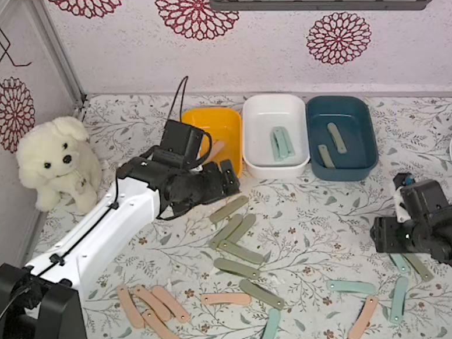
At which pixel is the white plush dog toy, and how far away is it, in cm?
(56, 160), 88.1 cm
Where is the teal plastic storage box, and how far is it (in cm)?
(355, 119), 115.6 cm
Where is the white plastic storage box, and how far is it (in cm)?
(276, 126), 115.5 cm
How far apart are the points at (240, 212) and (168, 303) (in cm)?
25.0
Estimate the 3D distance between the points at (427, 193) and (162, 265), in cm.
56.0
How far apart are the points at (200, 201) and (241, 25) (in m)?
0.526
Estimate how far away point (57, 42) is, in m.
1.116
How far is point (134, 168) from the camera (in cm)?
61.3
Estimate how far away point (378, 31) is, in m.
1.128
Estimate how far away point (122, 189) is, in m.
0.573
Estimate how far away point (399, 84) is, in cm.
127.2
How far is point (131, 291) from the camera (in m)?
0.879
